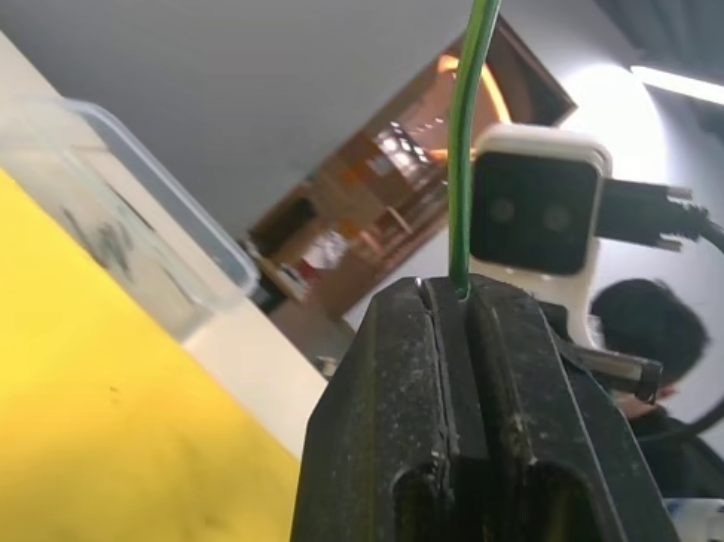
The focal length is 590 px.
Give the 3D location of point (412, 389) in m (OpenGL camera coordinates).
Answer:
(0.005, -0.013, -0.063)

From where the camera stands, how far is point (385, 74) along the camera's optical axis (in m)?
0.862

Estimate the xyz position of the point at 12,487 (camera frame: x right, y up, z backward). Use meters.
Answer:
(-0.133, -0.083, -0.233)

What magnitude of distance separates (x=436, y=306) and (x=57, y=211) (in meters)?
0.408

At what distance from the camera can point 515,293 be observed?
3.14 inches

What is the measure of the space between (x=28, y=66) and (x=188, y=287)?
38.1cm

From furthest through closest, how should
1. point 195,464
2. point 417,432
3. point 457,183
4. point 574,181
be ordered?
point 195,464 → point 574,181 → point 457,183 → point 417,432

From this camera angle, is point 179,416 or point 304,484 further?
point 179,416

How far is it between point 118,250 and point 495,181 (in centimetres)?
32.1

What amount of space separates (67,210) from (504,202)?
34.1cm

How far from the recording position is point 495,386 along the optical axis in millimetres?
64

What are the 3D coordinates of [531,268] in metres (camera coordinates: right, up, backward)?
(0.056, 0.001, -0.189)

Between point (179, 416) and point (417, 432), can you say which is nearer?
point (417, 432)

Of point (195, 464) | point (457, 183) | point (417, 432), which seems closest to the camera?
point (417, 432)

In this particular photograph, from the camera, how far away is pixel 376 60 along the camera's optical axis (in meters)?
0.845

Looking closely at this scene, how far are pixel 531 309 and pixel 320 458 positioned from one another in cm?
3.3

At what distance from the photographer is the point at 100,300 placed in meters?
0.376

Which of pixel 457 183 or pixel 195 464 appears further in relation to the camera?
pixel 195 464

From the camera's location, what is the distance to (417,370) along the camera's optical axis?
0.065 m

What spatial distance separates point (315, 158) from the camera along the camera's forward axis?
35.54 inches

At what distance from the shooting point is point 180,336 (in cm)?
43.6

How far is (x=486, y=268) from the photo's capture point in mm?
196
